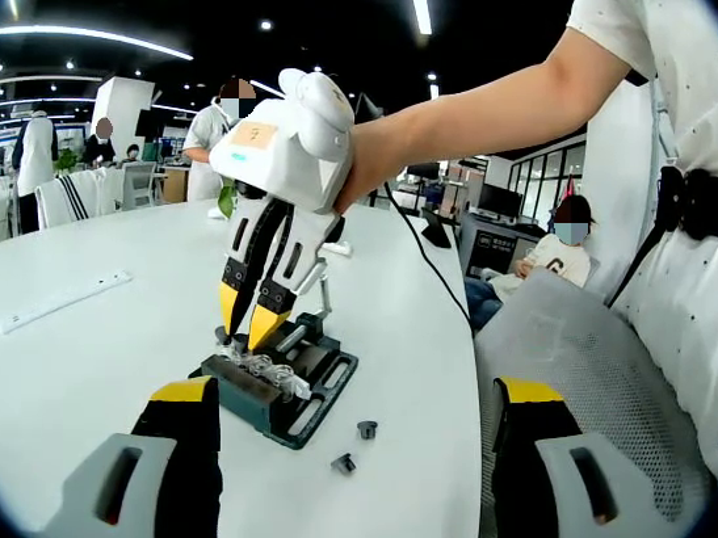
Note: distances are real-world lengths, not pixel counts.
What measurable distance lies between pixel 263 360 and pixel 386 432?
13.4cm

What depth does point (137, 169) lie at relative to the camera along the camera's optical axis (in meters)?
2.146

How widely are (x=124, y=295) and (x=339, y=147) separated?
424 millimetres

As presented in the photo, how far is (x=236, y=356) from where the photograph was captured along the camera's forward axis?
220mm

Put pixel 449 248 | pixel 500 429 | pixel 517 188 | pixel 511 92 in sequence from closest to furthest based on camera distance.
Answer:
pixel 500 429 < pixel 511 92 < pixel 449 248 < pixel 517 188

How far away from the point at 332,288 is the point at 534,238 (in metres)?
2.631

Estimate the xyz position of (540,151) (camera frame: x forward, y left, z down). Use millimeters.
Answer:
(3919, -3334, -2108)

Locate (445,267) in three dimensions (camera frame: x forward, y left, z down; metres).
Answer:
(0.809, -0.262, -0.005)

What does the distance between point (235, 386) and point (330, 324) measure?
210 mm

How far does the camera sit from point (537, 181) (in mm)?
4106

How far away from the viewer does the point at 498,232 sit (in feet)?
8.128

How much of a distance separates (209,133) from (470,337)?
1646mm

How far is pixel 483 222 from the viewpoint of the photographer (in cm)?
254.8

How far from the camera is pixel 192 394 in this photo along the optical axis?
7.9cm

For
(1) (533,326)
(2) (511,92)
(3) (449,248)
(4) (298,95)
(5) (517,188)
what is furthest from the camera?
(5) (517,188)

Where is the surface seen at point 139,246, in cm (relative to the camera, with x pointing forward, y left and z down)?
(51.1, 52.7, -5.2)

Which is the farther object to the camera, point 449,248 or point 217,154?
point 449,248

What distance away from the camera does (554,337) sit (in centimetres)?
27.4

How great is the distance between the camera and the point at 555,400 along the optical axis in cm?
7.3

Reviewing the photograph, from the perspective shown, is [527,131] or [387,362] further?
[387,362]

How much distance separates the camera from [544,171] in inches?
152.71

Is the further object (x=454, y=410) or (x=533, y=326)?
(x=533, y=326)

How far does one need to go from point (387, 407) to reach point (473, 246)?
8.516ft
